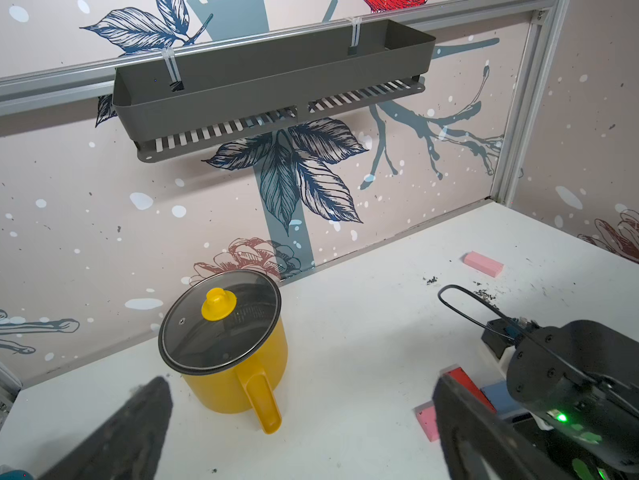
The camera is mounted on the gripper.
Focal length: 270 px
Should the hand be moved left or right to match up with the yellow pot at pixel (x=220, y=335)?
Left

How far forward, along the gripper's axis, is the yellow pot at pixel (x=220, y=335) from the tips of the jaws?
192mm

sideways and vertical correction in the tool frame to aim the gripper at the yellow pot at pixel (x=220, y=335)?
Left 102mm, down 177mm

